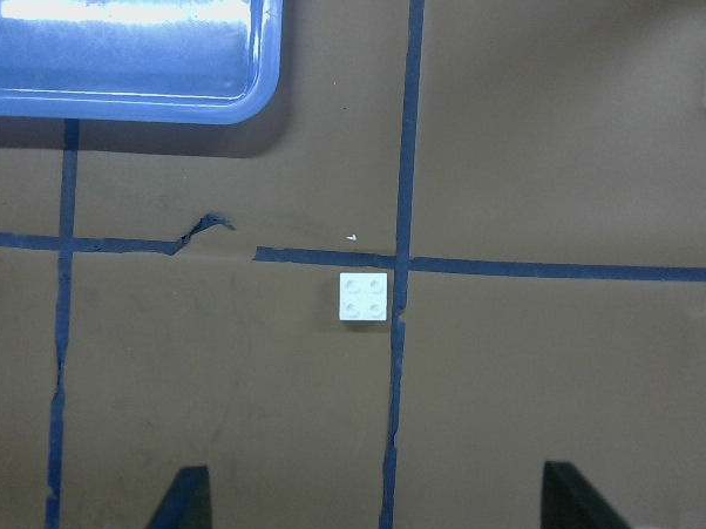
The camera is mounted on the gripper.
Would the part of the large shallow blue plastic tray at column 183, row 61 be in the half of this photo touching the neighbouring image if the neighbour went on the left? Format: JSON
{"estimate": "yes"}

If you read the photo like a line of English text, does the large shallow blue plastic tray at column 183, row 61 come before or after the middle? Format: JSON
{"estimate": "before"}

